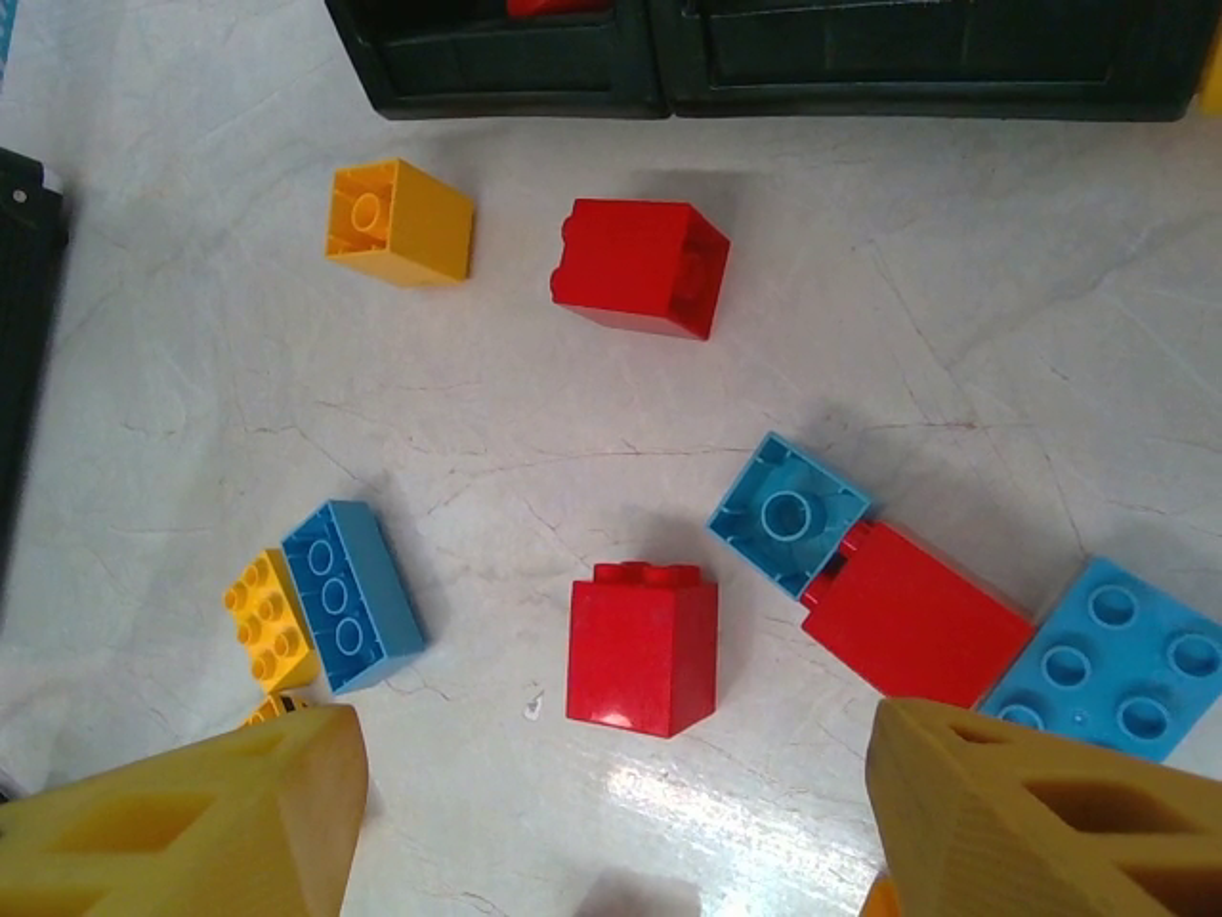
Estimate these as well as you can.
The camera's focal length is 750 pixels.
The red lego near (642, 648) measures 4.3 centimetres across.
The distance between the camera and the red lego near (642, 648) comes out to 19.8 centimetres.
